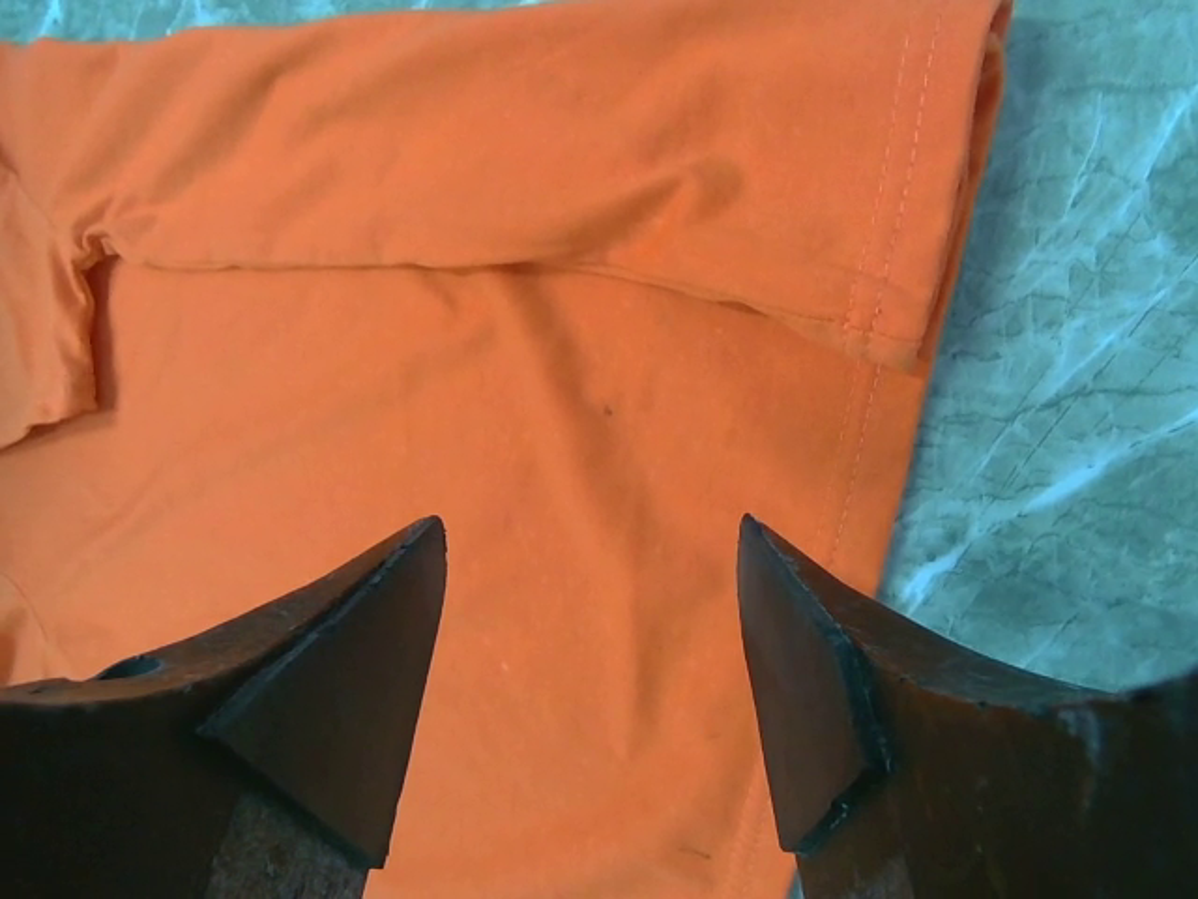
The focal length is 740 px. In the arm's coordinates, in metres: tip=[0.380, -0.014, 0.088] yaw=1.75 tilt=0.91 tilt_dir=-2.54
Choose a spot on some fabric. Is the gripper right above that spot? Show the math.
Fabric: at (581, 281)
Spot straight below the gripper: (714, 494)
Gap right in the picture ≈ -0.043 m
Gap up in the picture ≈ 0.064 m
Picture right, in the arm's axes = (cos(yaw), sin(yaw)) = (cos(1.75), sin(1.75)) = (-0.178, 0.984)
Picture up, in the arm's axes = (-sin(yaw), cos(yaw)) = (-0.984, -0.178)
Move = gap right * picture right + gap up * picture up = -0.043 * (-0.178, 0.984) + 0.064 * (-0.984, -0.178) = (-0.055, -0.054) m
Target = tip + move = (0.380, -0.014) + (-0.055, -0.054) = (0.325, -0.068) m
Length of the move = sqrt((-0.055)^2 + (-0.054)^2) = 0.077 m
Lined up (within 0.02 m)? 0.077 >= 0.02, so no
